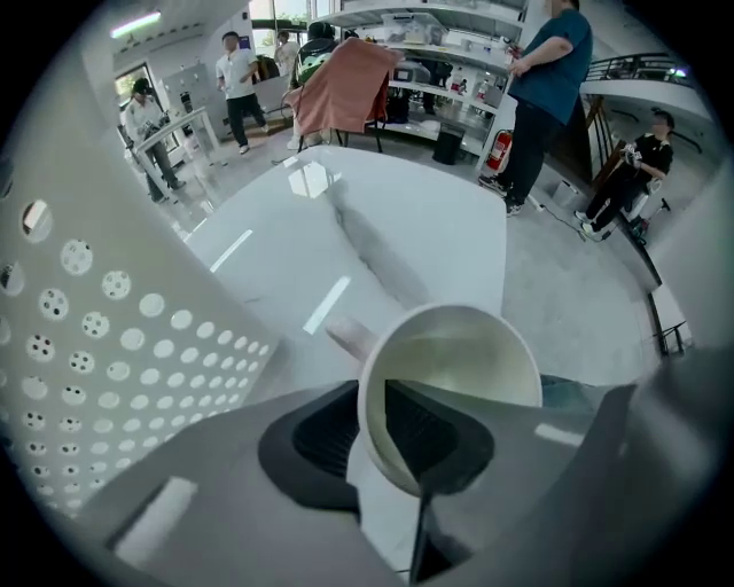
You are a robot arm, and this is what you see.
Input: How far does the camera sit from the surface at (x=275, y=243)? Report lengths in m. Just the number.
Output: 0.214
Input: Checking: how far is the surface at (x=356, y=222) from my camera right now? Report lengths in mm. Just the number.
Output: 232
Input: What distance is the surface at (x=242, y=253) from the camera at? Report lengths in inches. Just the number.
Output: 8.1
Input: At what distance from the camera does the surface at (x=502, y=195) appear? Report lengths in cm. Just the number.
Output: 106.4
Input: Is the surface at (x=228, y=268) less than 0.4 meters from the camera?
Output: Yes
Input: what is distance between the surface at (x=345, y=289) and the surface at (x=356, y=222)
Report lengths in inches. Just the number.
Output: 4.1
